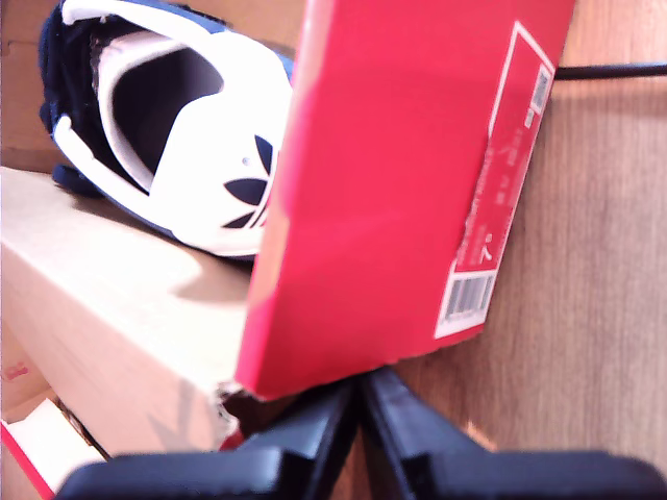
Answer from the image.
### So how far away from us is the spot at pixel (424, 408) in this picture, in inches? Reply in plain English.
Seen from the camera, the spot at pixel (424, 408) lies at a depth of 3.7 inches.

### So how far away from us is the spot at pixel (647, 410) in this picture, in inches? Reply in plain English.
Seen from the camera, the spot at pixel (647, 410) lies at a depth of 5.7 inches.

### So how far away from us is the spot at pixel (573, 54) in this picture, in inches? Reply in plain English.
Seen from the camera, the spot at pixel (573, 54) lies at a depth of 6.1 inches.

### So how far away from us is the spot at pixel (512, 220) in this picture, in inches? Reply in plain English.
Seen from the camera, the spot at pixel (512, 220) lies at a depth of 6.2 inches.

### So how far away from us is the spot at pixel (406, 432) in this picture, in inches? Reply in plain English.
Seen from the camera, the spot at pixel (406, 432) lies at a depth of 3.3 inches.

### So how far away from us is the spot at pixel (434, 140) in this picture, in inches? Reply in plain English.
Seen from the camera, the spot at pixel (434, 140) lies at a depth of 4.0 inches.

